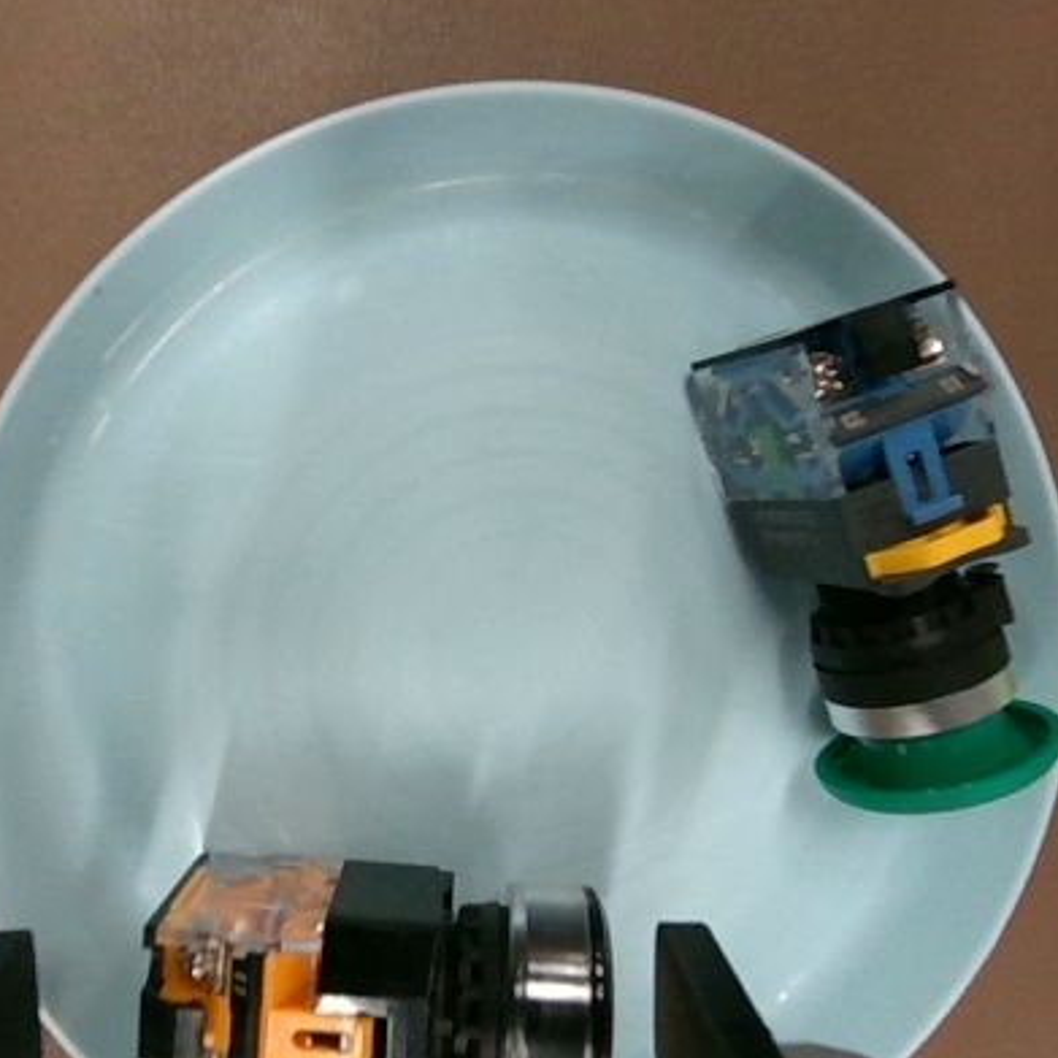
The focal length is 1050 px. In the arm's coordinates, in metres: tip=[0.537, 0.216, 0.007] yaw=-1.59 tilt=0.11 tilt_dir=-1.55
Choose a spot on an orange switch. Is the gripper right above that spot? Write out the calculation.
Orange switch: pixel (355, 997)
Where the gripper would land: (351, 949)
Error right in the picture ~ -0.001 m
Error up in the picture ~ 0.003 m
Picture right, in the arm's axes = (cos(yaw), sin(yaw)) = (cos(-1.59), sin(-1.59)) = (-0.019, -1.000)
Picture up, in the arm's axes = (-sin(yaw), cos(yaw)) = (1.000, -0.019)
Move = error right * picture right + error up * picture up = -0.001 * (-0.019, -1.000) + 0.003 * (1.000, -0.019) = (0.003, 0.001) m
Target = tip + move = (0.537, 0.216) + (0.003, 0.001) = (0.540, 0.217) m
Distance to move = sqrt(0.003**2 + 0.001**2) = 0.003 m
Lined up (within 0.02 m)? 0.003 < 0.02, so yes
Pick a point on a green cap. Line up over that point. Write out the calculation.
Green cap: pixel (945, 764)
Where the gripper would land: (351, 949)
Error right in the picture ~ 0.092 m
Error up in the picture ~ 0.028 m
Picture right, in the arm's axes = (cos(yaw), sin(yaw)) = (cos(-1.59), sin(-1.59)) = (-0.019, -1.000)
Picture up, in the arm's axes = (-sin(yaw), cos(yaw)) = (1.000, -0.019)
Move = error right * picture right + error up * picture up = 0.092 * (-0.019, -1.000) + 0.028 * (1.000, -0.019) = (0.026, -0.093) m
Target = tip + move = (0.537, 0.216) + (0.026, -0.093) = (0.563, 0.123) m
Distance to move = sqrt(0.026**2 + (-0.093)**2) = 0.097 m
Lined up already (within 0.02 m)? 0.097 >= 0.02, so no
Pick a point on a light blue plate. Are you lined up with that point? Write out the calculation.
Light blue plate: pixel (355, 434)
Where the gripper would land: (351, 949)
Error right in the picture ~ 0.002 m
Error up in the picture ~ 0.081 m
Picture right, in the arm's axes = (cos(yaw), sin(yaw)) = (cos(-1.59), sin(-1.59)) = (-0.019, -1.000)
Picture up, in the arm's axes = (-sin(yaw), cos(yaw)) = (1.000, -0.019)
Move = error right * picture right + error up * picture up = 0.002 * (-0.019, -1.000) + 0.081 * (1.000, -0.019) = (0.081, -0.004) m
Target = tip + move = (0.537, 0.216) + (0.081, -0.004) = (0.618, 0.212) m
Distance to move = sqrt(0.081**2 + (-0.004)**2) = 0.081 m
Lined up (within 0.02 m)? 0.081 >= 0.02, so no
